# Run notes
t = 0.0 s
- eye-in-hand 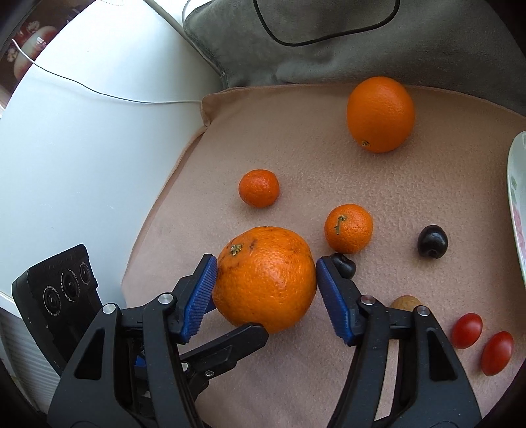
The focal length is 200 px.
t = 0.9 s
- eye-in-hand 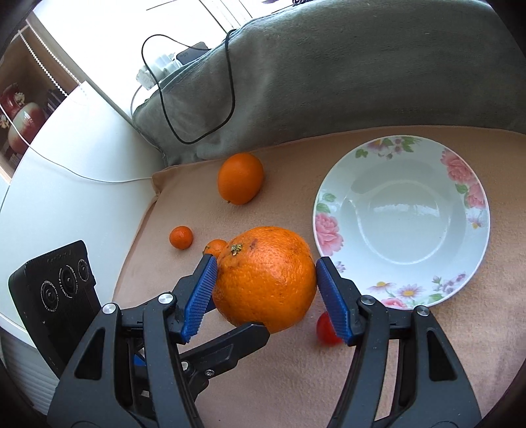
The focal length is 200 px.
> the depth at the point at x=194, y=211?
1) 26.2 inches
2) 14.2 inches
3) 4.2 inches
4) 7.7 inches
2) 14.2 inches
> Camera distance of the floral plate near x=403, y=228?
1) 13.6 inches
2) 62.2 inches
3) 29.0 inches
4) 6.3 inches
4) 6.3 inches
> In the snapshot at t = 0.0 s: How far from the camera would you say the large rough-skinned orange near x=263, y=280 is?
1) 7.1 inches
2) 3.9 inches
2) 3.9 inches
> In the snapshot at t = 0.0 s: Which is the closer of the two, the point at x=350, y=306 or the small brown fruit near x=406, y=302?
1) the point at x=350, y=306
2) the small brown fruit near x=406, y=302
1) the point at x=350, y=306
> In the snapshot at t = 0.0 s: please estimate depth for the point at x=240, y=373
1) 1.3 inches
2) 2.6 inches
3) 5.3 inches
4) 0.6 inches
3) 5.3 inches
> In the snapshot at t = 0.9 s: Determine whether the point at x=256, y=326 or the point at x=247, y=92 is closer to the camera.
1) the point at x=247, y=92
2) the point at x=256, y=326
2) the point at x=256, y=326
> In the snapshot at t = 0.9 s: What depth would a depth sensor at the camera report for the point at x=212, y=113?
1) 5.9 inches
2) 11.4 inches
2) 11.4 inches
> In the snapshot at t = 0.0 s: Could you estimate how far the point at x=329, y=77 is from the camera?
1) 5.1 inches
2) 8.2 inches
2) 8.2 inches
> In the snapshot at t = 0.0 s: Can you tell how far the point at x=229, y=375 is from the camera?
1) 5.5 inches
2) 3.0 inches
1) 5.5 inches
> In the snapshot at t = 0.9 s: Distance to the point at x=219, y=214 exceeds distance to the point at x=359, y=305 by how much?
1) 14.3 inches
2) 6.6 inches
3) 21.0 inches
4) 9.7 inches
4) 9.7 inches
